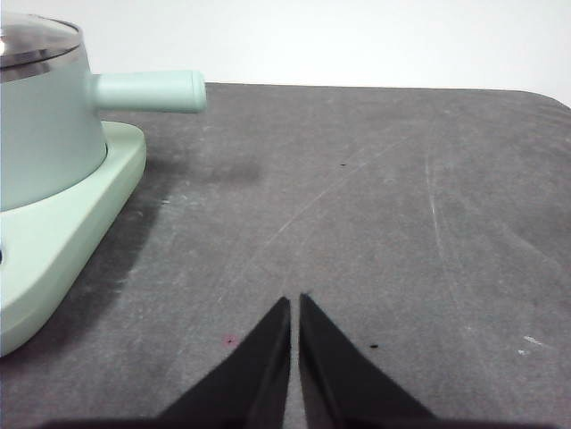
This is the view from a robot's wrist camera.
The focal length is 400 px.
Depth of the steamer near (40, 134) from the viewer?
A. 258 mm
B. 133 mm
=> A
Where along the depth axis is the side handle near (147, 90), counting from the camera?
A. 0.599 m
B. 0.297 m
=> B
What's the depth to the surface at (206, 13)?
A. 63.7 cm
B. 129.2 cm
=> A
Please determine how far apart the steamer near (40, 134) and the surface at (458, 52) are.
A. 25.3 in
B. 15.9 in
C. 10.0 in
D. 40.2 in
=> A
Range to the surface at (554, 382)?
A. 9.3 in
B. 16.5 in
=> A
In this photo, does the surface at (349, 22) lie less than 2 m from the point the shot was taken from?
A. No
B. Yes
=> B
